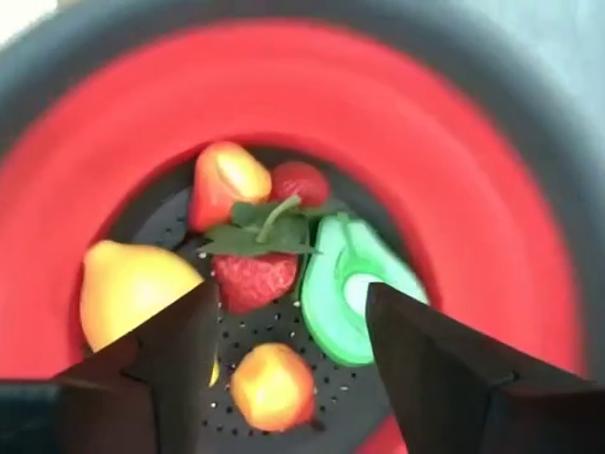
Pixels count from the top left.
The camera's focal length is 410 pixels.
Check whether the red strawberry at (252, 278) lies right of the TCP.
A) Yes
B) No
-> B) No
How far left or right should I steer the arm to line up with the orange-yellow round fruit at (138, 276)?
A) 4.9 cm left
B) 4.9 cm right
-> A) 4.9 cm left
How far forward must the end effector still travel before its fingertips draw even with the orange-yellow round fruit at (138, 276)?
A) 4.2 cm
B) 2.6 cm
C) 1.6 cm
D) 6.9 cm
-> B) 2.6 cm
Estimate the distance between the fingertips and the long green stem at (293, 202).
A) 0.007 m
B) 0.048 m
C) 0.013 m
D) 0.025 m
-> B) 0.048 m
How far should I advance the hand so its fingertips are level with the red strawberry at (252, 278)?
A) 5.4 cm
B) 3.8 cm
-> B) 3.8 cm
